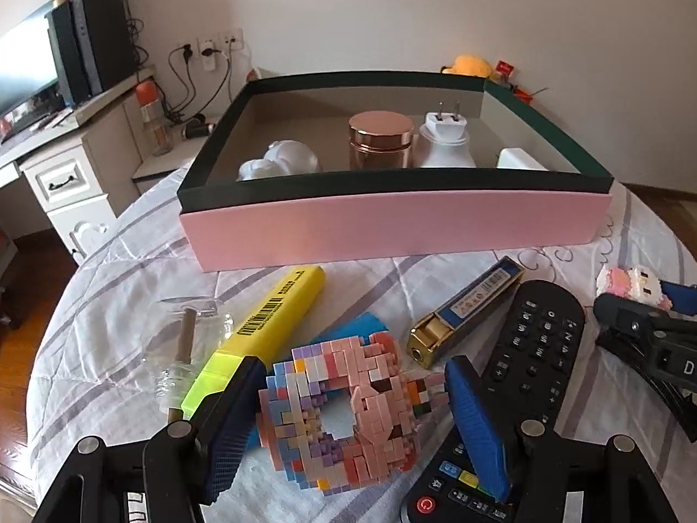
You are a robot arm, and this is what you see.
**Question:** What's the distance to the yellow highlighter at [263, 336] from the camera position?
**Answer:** 5.4 in.

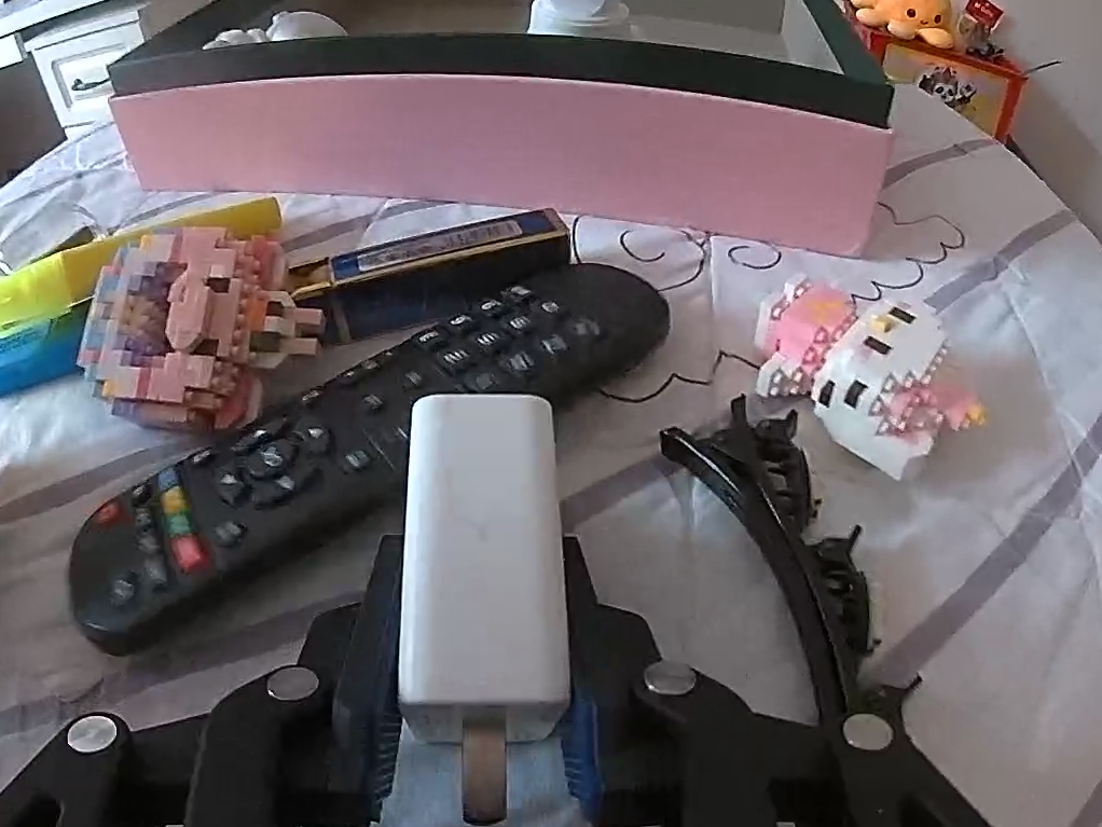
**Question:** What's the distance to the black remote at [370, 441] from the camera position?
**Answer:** 5.3 in.

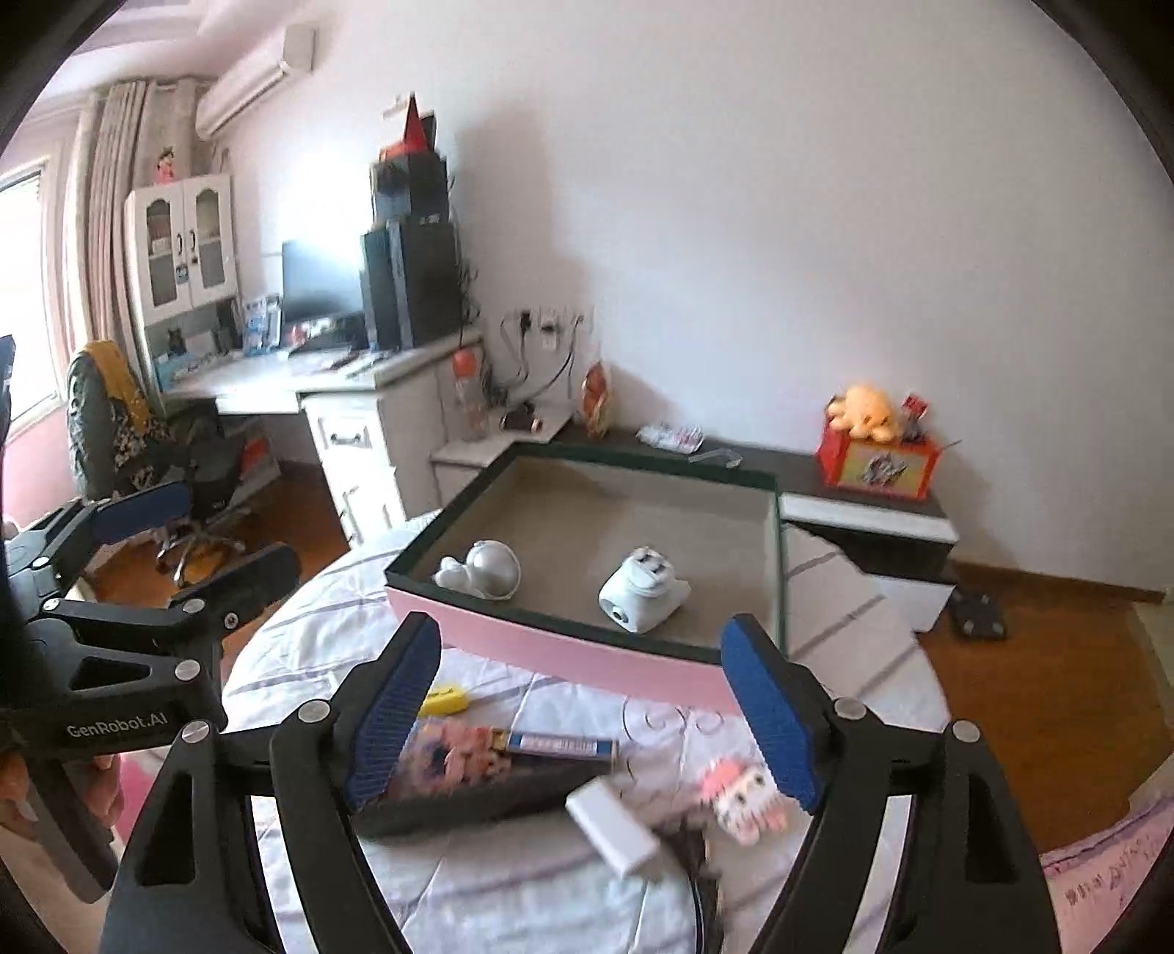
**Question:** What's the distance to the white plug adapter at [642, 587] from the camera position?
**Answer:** 11.9 in.

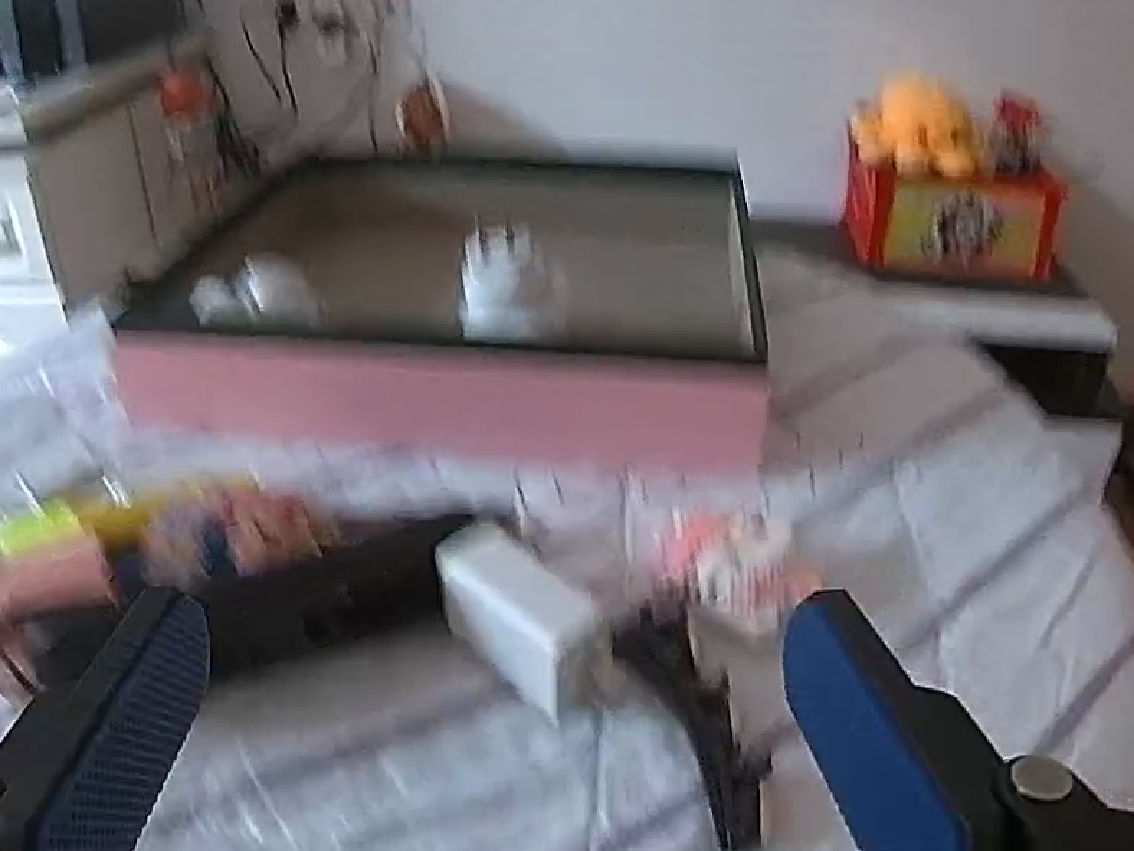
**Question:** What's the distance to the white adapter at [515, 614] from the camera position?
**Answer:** 9.3 in.

